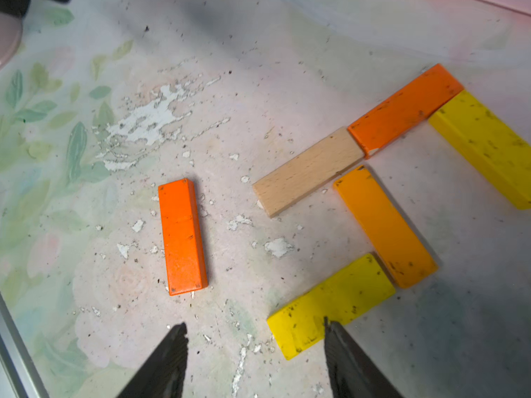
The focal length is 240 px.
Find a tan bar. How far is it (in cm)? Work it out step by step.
Location: (307, 171)
Endpoints: (260, 202), (355, 141)
Span in the image = √((355 - 260)² + (202 - 141)²) = 113 px
Real span ≈ 9.0 cm
Distance = focal length × real span / span in the image = 240 × 9.0 / 113 = 19.1 cm
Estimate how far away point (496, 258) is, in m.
0.17
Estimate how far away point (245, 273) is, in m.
0.20
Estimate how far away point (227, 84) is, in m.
0.24
